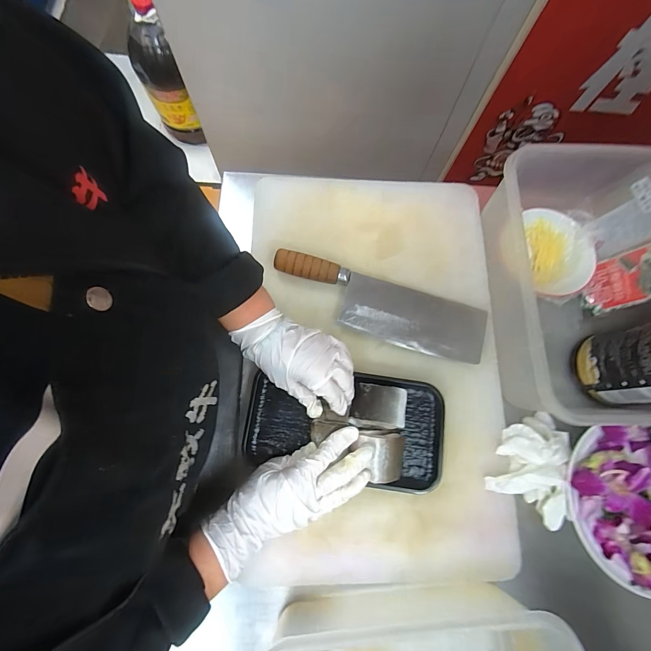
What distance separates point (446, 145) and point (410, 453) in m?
1.097

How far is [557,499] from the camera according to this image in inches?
16.30

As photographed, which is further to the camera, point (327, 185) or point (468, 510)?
point (327, 185)

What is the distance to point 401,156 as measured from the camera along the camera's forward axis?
1.192m

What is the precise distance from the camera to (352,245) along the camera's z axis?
0.491m

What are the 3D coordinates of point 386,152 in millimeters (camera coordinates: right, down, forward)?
(219, -620, 1193)

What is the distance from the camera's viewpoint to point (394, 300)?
1.518 feet

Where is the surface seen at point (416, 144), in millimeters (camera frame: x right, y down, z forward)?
(314, -623, 1145)

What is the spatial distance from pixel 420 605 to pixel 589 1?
1.196 meters

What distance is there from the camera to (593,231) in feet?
1.500

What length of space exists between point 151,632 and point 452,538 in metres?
0.327

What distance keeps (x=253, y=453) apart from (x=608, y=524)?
0.415 meters

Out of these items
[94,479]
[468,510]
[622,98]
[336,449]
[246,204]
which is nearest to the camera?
[94,479]

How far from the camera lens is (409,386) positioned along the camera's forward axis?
42.8 cm

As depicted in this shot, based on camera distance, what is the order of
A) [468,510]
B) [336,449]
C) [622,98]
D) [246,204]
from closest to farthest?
[336,449] → [468,510] → [246,204] → [622,98]

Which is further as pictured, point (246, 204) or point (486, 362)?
point (246, 204)

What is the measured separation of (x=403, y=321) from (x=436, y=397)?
4.28 inches

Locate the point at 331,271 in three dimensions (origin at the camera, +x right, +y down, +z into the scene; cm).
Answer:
(0.7, -7.3, 45.2)

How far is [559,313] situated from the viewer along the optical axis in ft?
1.642

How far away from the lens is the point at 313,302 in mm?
468

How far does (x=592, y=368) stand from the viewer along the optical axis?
1.423 ft

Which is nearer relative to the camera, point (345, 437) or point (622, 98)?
point (345, 437)

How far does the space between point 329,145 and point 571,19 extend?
2.310 ft
